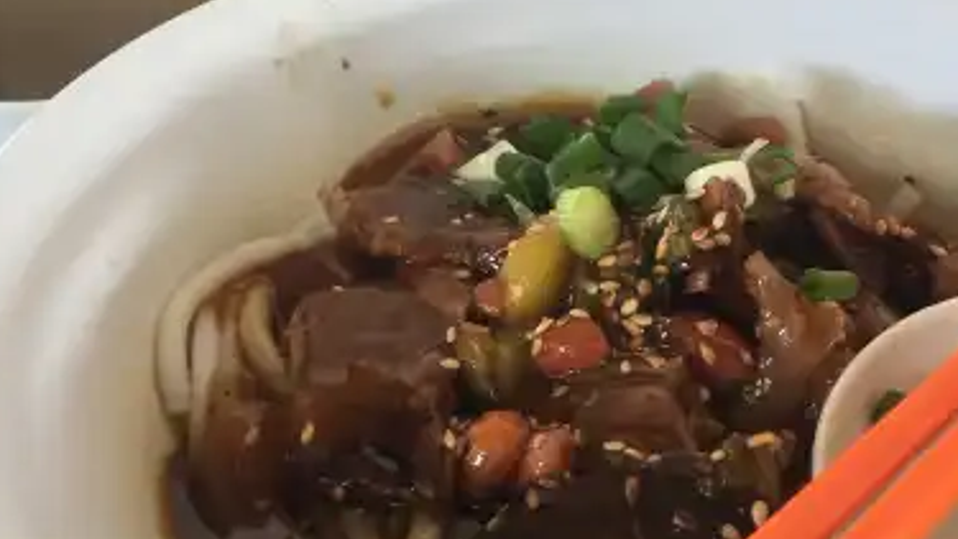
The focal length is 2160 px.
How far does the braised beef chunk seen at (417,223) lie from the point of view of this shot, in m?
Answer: The braised beef chunk seen at (417,223) sits about 0.382 m away.
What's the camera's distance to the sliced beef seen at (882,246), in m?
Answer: Somewhere near 0.387 m.
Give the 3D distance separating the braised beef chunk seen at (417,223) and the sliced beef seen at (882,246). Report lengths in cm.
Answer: My estimate is 8.3 cm.
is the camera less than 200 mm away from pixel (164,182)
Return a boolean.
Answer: false
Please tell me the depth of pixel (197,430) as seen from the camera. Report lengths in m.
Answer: 0.357 m from the camera.
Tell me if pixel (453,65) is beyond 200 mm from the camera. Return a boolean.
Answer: true
